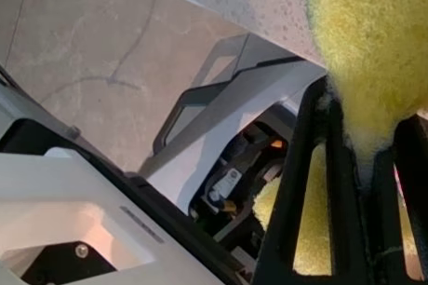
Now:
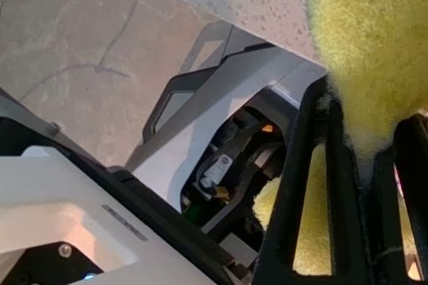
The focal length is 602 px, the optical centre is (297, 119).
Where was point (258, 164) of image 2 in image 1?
[266, 178]
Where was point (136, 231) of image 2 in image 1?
[152, 233]
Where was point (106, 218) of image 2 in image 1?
[124, 219]
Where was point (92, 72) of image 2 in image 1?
[105, 84]
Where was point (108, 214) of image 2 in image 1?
[126, 215]
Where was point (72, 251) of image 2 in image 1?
[88, 252]
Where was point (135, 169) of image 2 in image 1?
[147, 178]
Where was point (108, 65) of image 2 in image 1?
[120, 78]
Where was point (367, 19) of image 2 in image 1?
moved
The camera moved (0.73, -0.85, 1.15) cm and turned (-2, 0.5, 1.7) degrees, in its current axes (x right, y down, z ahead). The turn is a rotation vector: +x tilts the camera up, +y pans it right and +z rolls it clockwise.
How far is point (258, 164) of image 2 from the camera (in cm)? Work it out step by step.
Same point in image 1: (266, 178)
Lens distortion: small
Corrected for the turn = (266, 178) rotated by (2, -0.5, -1.7) degrees = (262, 158)
Disparity in y = 158 − 164 = -6 px, too small to triangulate
Depth ≈ 110.3 cm
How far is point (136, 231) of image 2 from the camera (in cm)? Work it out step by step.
Same point in image 1: (152, 233)
Lens distortion: small
Corrected for the turn = (152, 233) rotated by (2, -0.5, -1.7) degrees = (150, 216)
Disparity in y = 216 − 231 = -15 px
Pixels from centre = 216 − 119 = 97 px
Depth = (focal length × move down − pixels from centre × move ahead) ÷ disparity = (602 × (-0.85) − 97 × 1.15) ÷ (-15) = (-511.7 − 111.55) ÷ (-15) = -623.25 ÷ (-15) = 41.5 cm
